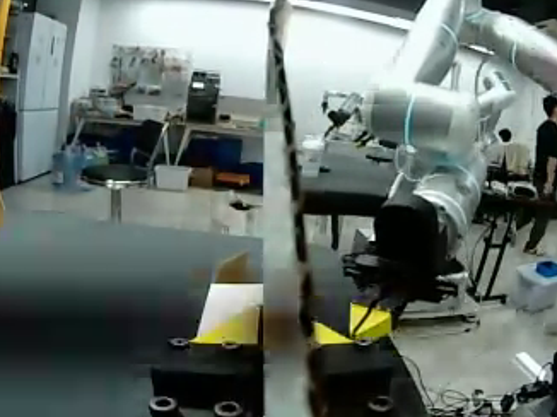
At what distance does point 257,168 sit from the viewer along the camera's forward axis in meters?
4.499

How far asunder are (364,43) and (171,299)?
4921mm

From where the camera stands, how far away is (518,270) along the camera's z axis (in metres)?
2.066

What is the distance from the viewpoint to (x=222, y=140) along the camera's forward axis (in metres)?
4.401

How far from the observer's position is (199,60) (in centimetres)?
446.8

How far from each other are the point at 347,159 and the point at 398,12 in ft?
11.289

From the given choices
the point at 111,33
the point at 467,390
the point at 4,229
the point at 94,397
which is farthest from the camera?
the point at 111,33

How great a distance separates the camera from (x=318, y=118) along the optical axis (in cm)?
466.5

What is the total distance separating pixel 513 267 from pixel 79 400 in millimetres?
3372

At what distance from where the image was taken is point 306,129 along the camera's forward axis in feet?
15.329

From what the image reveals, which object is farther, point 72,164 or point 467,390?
point 72,164

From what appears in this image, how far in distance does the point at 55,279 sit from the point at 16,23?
4161mm

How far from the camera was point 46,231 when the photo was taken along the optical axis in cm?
58.5

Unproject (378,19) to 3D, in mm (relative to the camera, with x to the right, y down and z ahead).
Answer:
(1436, -2647, 4472)

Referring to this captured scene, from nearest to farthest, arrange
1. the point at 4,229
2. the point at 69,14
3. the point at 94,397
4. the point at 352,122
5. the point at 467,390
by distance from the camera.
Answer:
the point at 94,397 → the point at 4,229 → the point at 467,390 → the point at 352,122 → the point at 69,14

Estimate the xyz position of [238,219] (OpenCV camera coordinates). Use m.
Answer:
(-0.257, 0.072, 2.307)

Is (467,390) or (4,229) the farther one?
(467,390)

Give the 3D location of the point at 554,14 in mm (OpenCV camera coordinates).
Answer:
(3768, -2499, 3266)

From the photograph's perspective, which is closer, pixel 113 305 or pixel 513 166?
pixel 113 305

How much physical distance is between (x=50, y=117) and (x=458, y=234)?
4.566 m

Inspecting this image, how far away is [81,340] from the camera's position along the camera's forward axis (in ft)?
1.096

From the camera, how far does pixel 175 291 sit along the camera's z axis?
0.484m

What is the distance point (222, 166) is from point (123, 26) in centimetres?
250.8
